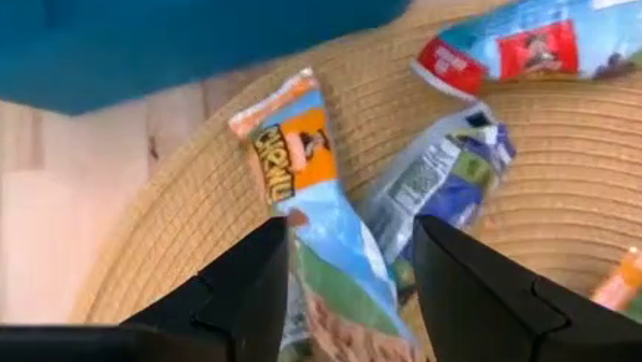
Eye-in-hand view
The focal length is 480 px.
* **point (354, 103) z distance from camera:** 7 in
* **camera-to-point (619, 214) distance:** 7 in
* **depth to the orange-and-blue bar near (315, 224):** 6 in
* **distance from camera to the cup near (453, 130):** not in frame
